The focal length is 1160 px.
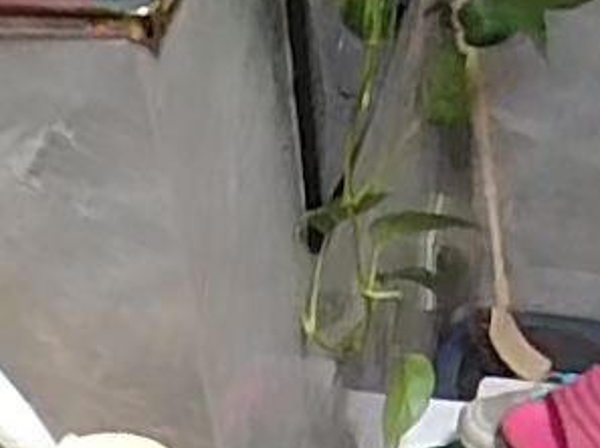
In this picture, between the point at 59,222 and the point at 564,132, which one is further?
the point at 564,132

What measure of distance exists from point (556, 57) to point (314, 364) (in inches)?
29.45

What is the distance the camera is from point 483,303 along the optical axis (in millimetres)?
1431

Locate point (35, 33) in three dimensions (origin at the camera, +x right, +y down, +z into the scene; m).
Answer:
(-0.107, -0.077, 0.476)

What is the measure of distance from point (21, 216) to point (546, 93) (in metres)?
0.94

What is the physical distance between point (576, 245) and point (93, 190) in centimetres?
105.2

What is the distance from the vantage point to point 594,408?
104.1 cm

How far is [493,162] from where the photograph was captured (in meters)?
1.36

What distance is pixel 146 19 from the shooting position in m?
0.46

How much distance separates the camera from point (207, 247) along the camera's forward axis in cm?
56.5

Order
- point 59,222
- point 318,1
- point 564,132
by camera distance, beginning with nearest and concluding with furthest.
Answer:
point 59,222
point 318,1
point 564,132

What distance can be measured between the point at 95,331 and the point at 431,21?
0.64 meters

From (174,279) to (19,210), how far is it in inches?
3.07

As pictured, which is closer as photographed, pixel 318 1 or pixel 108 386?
pixel 108 386

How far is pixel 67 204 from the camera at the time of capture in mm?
527

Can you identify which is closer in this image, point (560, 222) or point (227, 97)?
point (227, 97)

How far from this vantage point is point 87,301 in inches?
22.37

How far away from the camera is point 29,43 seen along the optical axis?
477 millimetres

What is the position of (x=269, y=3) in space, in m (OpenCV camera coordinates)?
(-0.016, -0.117, 0.632)

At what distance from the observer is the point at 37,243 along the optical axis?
0.55 metres

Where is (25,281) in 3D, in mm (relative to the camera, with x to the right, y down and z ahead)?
(-134, 28, 567)

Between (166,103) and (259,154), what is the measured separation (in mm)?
143

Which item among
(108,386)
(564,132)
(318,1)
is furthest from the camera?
(564,132)
